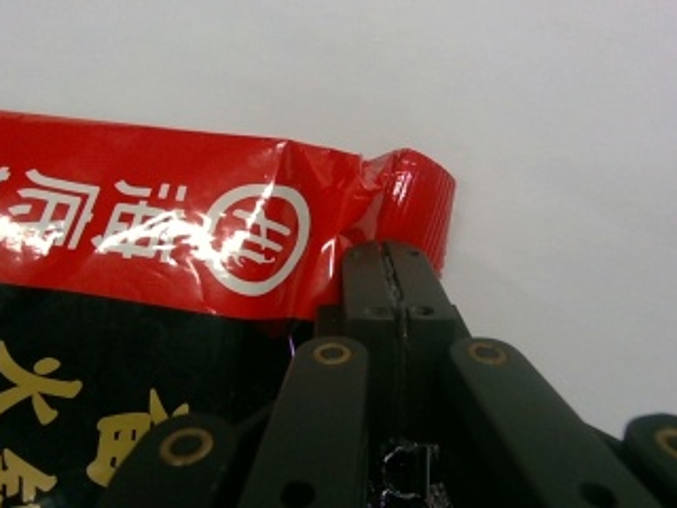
Q1. the depth at the packet at 102,216? Answer in a sentence.
A1. I'd estimate 10 cm.

Q2. If I'm looking through this camera, how far away is point 525,45? Tell me briefly.
A2. Around 17 cm.

Q3. How far off is point 121,191 from whoever took this picture? Answer in a sentence.
A3. It's roughly 10 cm from the lens.

Q4. From where the camera sits, does point 297,386 lie nearer than point 70,445?
A4. yes

Q5. Tell me: point 66,233 or point 648,291, which is nearer the camera? Tell me briefly.
A5. Should be point 66,233.

Q6. Tell me how far into the scene point 13,140 sits, measured from the camera. Answer in a sentence.
A6. It's about 10 cm away.

Q7. Distance between point 297,386 and the packet at 102,216 please
Answer in a sentence.
A7. They're about 6 cm apart.

Q8. What's the 3D distance point 525,45 to point 121,191? Tell me briefly.
A8. About 15 cm, straight-line.

